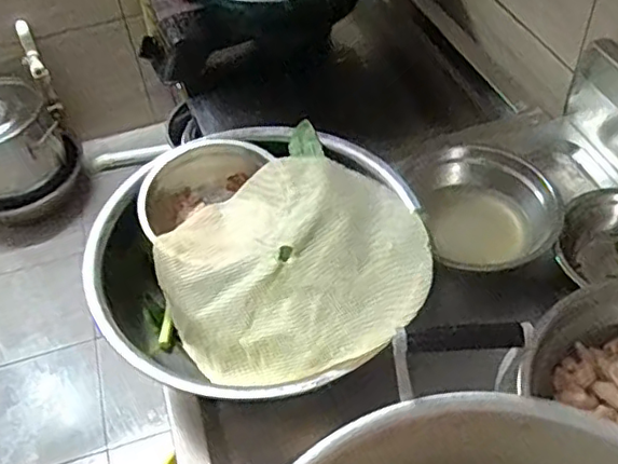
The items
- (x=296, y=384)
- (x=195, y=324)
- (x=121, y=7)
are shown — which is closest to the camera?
(x=296, y=384)

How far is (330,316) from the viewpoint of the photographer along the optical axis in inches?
24.82

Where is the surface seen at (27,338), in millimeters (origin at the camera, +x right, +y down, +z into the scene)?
(-752, 284, 1749)

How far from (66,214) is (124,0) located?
64.6cm

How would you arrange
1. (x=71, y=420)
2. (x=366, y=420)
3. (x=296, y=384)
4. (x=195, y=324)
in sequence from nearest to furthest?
(x=366, y=420), (x=296, y=384), (x=195, y=324), (x=71, y=420)

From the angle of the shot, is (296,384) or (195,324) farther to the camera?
(195,324)

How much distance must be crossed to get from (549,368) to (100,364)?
50.08 inches

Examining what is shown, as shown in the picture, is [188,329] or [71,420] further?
[71,420]

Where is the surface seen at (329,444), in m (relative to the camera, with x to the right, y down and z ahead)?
(0.013, 0.131, 0.406)

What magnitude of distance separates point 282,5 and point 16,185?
1.243 m

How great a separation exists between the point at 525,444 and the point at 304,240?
322mm

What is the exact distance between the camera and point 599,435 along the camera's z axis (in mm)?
409

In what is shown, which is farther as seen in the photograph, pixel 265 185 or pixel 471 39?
pixel 471 39

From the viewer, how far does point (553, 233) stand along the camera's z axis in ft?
2.361

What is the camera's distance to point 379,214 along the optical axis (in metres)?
0.694

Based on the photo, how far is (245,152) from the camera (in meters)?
0.782

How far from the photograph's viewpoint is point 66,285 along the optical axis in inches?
71.13

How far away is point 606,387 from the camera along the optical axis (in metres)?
0.614

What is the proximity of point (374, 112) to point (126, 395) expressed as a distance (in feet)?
2.987

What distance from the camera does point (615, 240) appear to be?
2.402ft

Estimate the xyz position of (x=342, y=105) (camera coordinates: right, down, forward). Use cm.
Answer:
(7.7, -29.3, 151.5)

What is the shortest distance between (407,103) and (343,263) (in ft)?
3.110

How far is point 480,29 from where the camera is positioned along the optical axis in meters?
1.304
